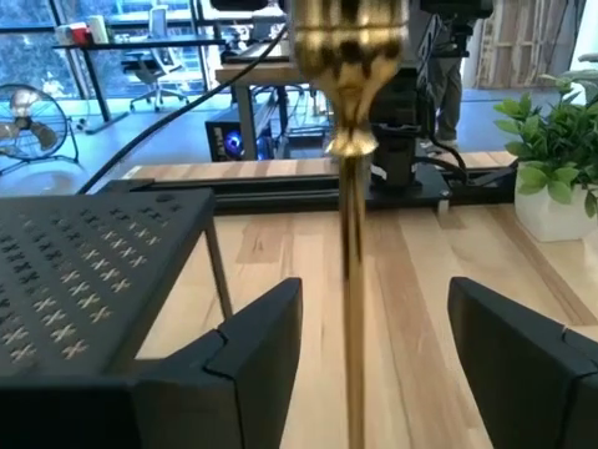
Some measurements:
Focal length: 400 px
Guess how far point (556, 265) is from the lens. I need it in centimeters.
36.9 cm
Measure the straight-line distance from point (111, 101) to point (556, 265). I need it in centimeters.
448.2 cm
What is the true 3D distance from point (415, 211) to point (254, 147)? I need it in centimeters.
141.8 cm
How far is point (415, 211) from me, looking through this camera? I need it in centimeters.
49.2 cm
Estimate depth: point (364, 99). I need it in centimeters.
8.1 cm
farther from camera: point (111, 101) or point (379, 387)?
point (111, 101)
